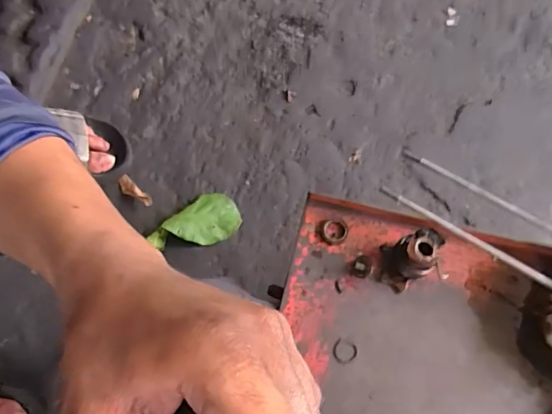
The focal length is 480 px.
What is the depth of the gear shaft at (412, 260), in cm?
43.9
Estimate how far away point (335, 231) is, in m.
0.466
